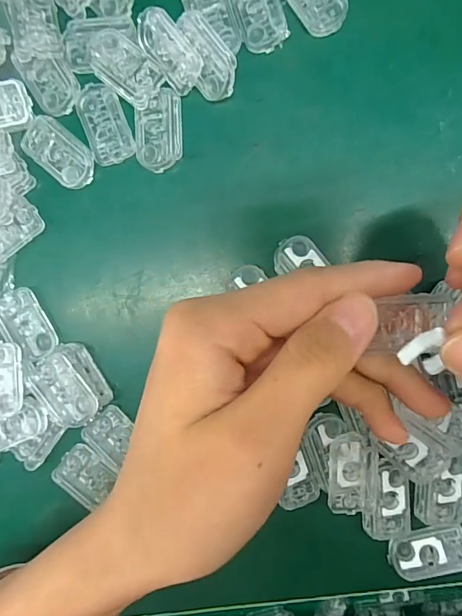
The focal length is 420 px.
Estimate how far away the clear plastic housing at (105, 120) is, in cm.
20.2
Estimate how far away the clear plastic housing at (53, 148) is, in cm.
20.4
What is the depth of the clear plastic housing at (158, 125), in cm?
20.1
